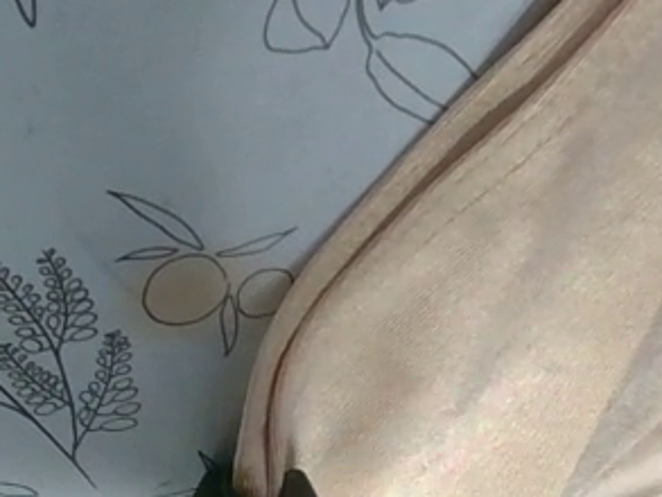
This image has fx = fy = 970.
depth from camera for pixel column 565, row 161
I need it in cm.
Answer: 12.6 cm, roughly.
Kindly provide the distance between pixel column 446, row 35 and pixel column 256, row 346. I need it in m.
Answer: 0.046 m or so.
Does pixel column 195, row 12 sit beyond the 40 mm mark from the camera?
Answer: yes
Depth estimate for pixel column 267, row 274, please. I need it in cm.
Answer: The camera is 11.9 cm from pixel column 267, row 274.
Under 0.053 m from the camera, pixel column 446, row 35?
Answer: no
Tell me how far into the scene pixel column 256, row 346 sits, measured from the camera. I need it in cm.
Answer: 12.7 cm or so.
